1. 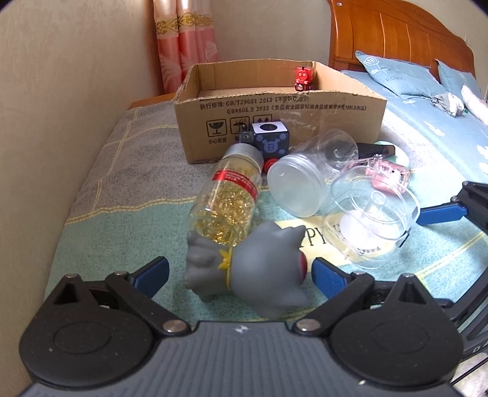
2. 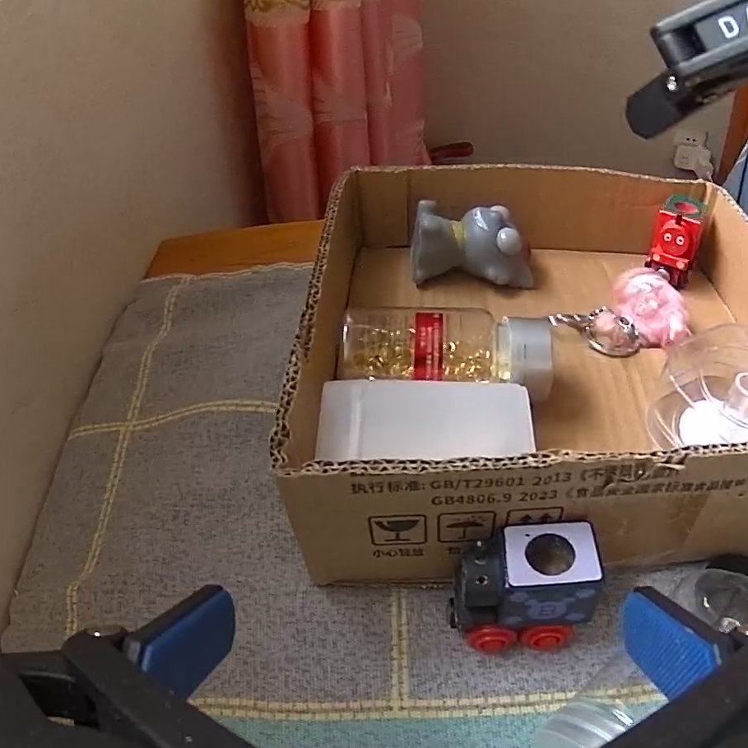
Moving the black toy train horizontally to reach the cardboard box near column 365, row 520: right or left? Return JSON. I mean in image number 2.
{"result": "left"}
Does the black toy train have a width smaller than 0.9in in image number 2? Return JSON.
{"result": false}
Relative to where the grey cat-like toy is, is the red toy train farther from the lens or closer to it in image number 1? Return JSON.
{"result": "farther"}
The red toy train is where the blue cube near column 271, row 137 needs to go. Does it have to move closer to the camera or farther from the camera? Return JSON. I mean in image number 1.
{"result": "farther"}
